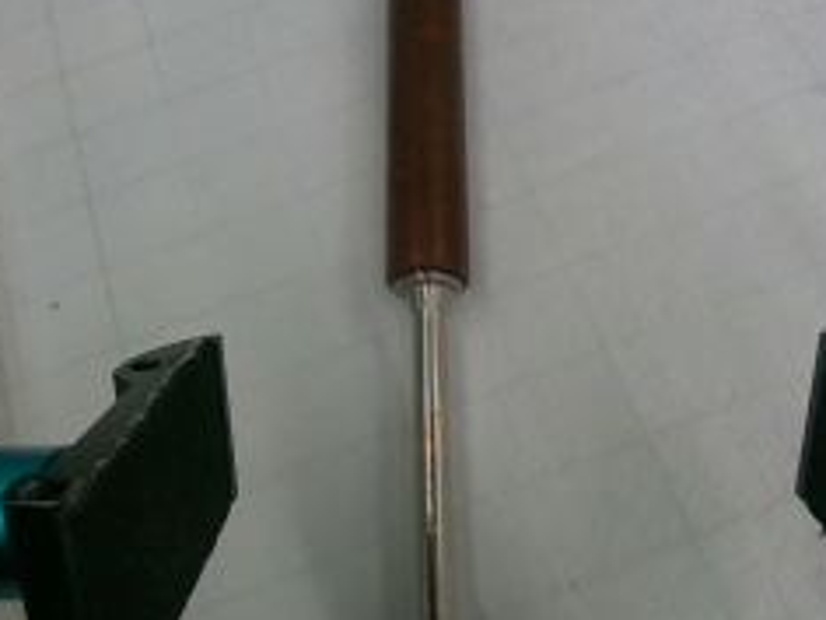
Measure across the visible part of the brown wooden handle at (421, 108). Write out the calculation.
True size ≈ 1.6 cm
Endpoints: (390, 108), (463, 108)
Size in the image = 463 − 390 = 73 px
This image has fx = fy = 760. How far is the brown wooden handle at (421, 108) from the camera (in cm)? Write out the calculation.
Distance = focal length × true size ÷ size in the image = 760 × 1.6 ÷ 73 = 16.7 cm
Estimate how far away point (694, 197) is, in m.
0.164
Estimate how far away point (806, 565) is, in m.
0.136
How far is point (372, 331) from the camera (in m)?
0.161
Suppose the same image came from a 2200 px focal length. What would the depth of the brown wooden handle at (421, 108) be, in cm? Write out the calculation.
Distance = focal length × true size ÷ size in the image = 2200 × 1.6 ÷ 73 = 48.2 cm
